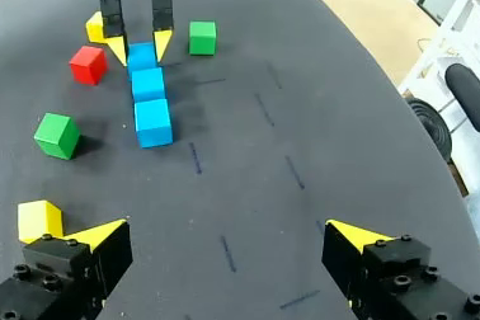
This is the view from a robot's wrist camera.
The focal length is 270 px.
> If my eyes are on the green cube @ (201, 31) and I'm where the camera is, should I glance left or right to spot the red cube @ (89, 64)?
left
> With x increasing rightward, is the step dx from the small matt blue cube @ (154, 126) to the image centre positive?
yes
> If this picture were rotated 90 degrees counterclockwise, which of the small matt blue cube @ (154, 126) or the green cube @ (201, 31) would be further left?
the green cube
> To slide the small matt blue cube @ (154, 126) toward the centre of the photo, which side of it should I push, right or left?
left
> If the picture were reflected across its vertical centre line, is the green cube @ (201, 31) then to the right or left of the red cube @ (89, 64)?
left
